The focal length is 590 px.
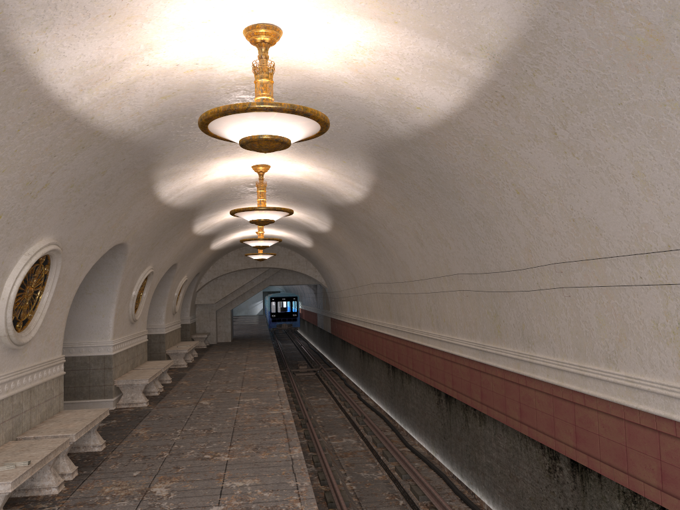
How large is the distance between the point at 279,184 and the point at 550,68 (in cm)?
746

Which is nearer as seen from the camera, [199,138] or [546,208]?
[546,208]

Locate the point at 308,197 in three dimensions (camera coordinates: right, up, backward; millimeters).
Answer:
(-627, 1142, -11709)

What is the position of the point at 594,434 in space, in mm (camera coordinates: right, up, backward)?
(2275, -1609, -5274)

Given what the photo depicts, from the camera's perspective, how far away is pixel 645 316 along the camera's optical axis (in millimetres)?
4436

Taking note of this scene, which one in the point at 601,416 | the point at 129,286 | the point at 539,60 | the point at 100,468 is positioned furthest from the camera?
the point at 129,286

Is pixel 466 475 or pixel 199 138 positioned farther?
pixel 466 475

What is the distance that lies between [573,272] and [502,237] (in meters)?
1.20

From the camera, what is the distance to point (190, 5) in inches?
159

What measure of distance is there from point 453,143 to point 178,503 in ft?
14.3

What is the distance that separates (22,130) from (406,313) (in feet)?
27.9

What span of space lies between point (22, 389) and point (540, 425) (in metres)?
5.68

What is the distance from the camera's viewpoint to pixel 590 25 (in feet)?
10.9

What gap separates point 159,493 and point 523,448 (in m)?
4.11

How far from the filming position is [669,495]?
4.31 meters

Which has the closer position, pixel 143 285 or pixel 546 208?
pixel 546 208

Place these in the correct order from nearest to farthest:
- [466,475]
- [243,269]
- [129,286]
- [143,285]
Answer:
[466,475] → [129,286] → [143,285] → [243,269]

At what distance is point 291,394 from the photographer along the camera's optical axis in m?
17.6

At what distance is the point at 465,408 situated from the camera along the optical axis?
8861 millimetres

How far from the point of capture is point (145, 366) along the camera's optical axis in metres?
12.6

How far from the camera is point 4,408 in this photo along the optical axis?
6116 millimetres

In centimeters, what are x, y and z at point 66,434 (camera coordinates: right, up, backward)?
(-299, -197, -644)

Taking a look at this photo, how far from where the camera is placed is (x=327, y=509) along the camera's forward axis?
816 centimetres
